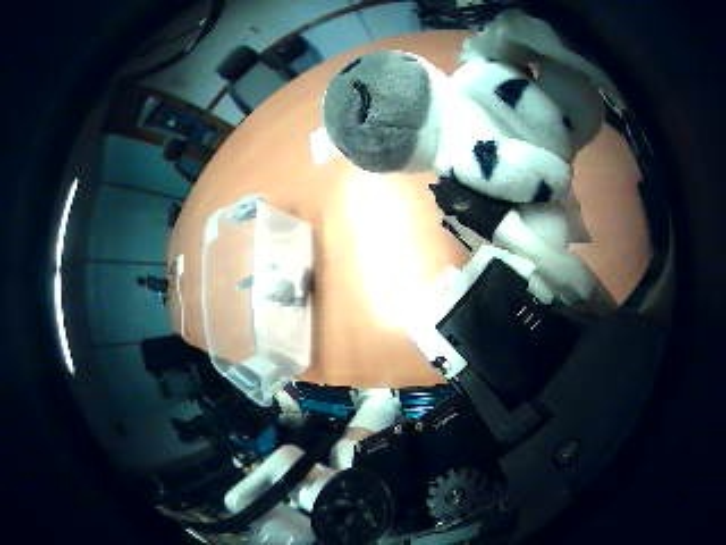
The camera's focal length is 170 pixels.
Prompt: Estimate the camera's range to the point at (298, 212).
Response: 474 mm.

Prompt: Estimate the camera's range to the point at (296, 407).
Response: 985 mm.

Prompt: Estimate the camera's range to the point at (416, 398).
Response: 360 mm.

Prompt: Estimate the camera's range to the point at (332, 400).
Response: 456 mm.

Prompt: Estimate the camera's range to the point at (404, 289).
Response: 353 mm.

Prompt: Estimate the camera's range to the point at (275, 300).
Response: 313 mm.

